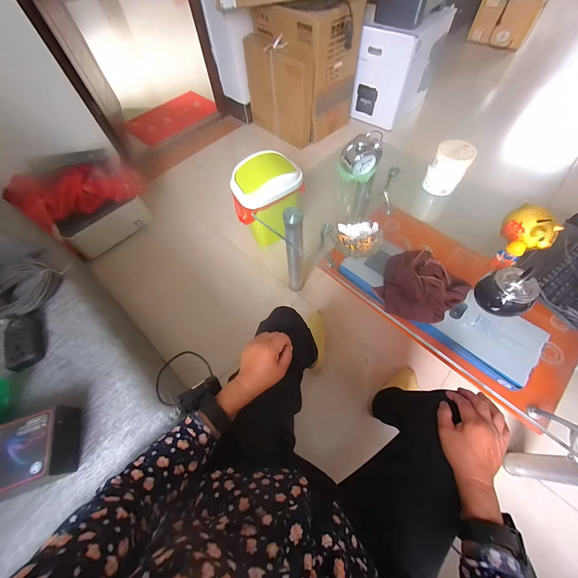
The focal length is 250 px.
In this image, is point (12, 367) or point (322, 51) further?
point (322, 51)

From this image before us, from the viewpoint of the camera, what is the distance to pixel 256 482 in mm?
354

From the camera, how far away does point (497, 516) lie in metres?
0.332

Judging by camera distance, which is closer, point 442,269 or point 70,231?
point 442,269

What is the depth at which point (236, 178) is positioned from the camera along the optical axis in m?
1.024

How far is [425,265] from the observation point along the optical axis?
0.590 meters

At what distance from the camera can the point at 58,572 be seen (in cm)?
20.7

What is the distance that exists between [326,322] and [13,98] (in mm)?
1667

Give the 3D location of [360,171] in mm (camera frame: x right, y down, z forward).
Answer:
(234, -380, 819)

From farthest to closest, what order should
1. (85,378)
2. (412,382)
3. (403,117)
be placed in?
(403,117)
(412,382)
(85,378)

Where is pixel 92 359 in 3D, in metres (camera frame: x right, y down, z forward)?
(-0.453, 0.164, 0.585)

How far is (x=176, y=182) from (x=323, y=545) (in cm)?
180.3

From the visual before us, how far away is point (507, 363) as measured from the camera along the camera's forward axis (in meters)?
0.649

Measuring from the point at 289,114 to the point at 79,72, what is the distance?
1.378 metres

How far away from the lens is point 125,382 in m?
0.550

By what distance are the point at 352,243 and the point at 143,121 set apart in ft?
7.883

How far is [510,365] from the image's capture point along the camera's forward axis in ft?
2.118

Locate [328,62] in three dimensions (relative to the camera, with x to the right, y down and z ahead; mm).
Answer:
(234, -1352, 1509)

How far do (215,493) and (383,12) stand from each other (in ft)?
8.205

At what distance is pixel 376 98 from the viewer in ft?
6.033

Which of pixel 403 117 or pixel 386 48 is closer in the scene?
pixel 386 48

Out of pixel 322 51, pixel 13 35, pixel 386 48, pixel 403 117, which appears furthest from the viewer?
pixel 403 117

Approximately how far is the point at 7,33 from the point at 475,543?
2140 mm
